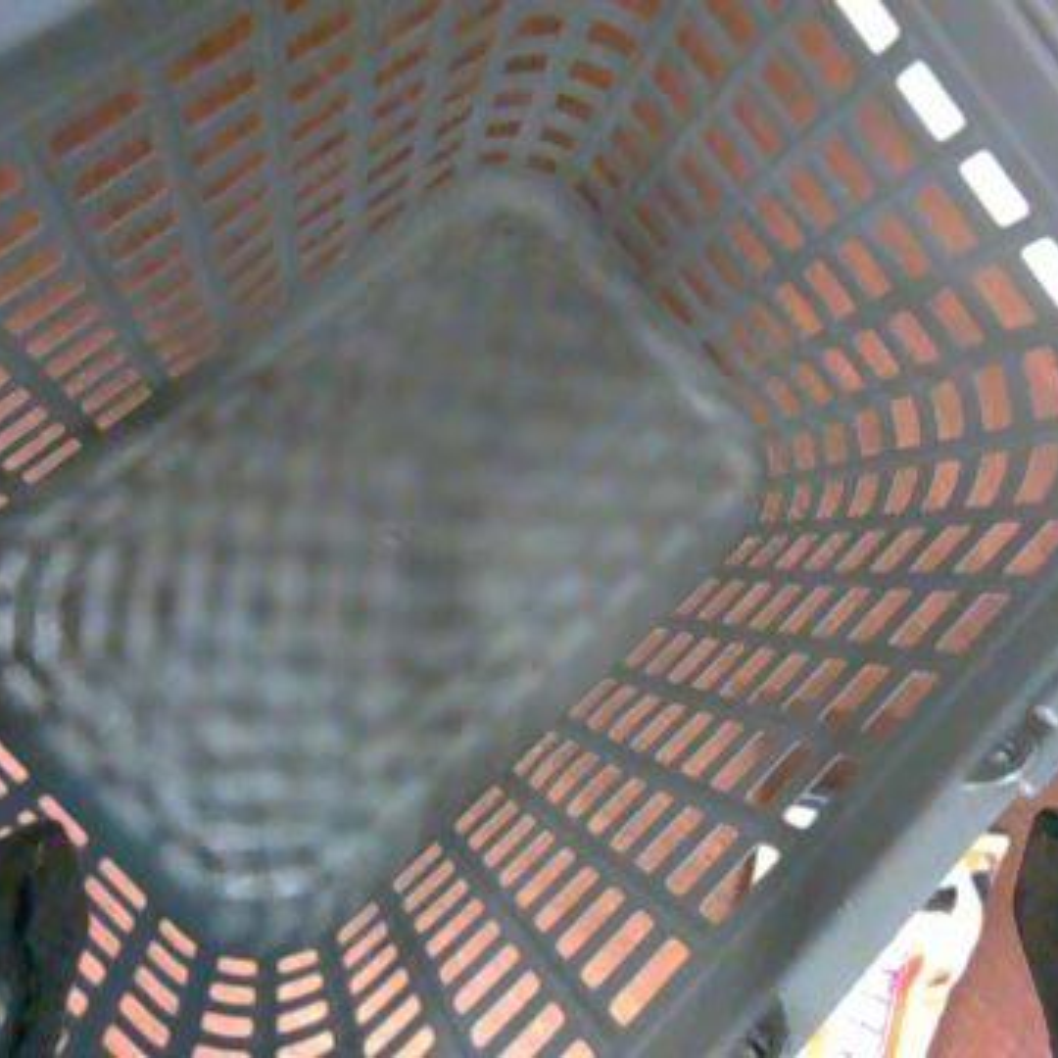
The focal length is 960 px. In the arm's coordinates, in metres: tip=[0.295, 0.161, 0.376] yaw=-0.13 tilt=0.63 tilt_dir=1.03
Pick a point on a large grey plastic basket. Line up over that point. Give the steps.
Large grey plastic basket: at (409, 445)
Spot straight below the gripper: (335, 688)
Error right in the image ≈ 0.030 m
Error up in the image ≈ 0.115 m
Image right, in the arm's axes = (cos(yaw), sin(yaw)) = (cos(-0.13), sin(-0.13)) = (0.992, -0.130)
Image up, in the arm's axes = (-sin(yaw), cos(yaw)) = (0.130, 0.992)
Move = error right × image right + error up × image up = 0.030 × (0.992, -0.130) + 0.115 × (0.130, 0.992) = (0.045, 0.110) m
Target = tip + move = (0.295, 0.161) + (0.045, 0.110) = (0.340, 0.271) m
Distance to move = √(0.045² + 0.110²) = 0.119 m
Lined up before moving (within 0.02 m)? 0.119 ≥ 0.02, so no
